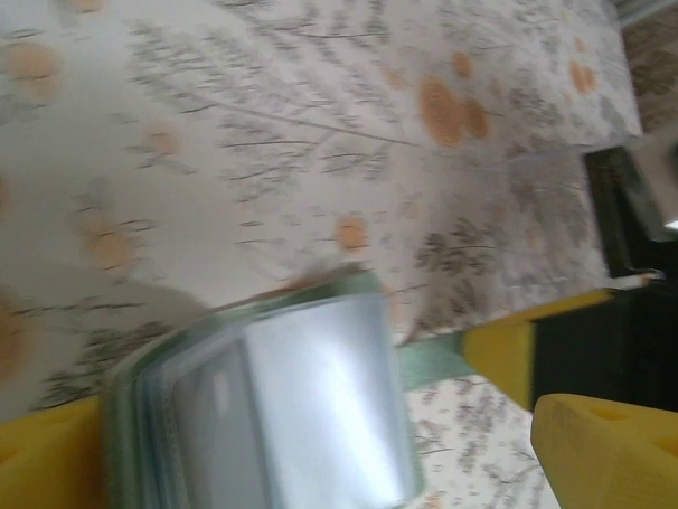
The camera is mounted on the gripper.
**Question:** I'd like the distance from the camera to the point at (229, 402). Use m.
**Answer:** Approximately 0.146 m.

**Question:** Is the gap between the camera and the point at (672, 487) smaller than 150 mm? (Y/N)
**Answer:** Y

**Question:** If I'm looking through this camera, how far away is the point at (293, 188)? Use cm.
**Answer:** Depth: 18.7 cm.

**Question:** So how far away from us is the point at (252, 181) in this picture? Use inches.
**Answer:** Looks like 6.9 in.

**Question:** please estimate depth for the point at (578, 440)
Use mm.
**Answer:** Its depth is about 82 mm.

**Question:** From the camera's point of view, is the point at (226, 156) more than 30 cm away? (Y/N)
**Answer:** N

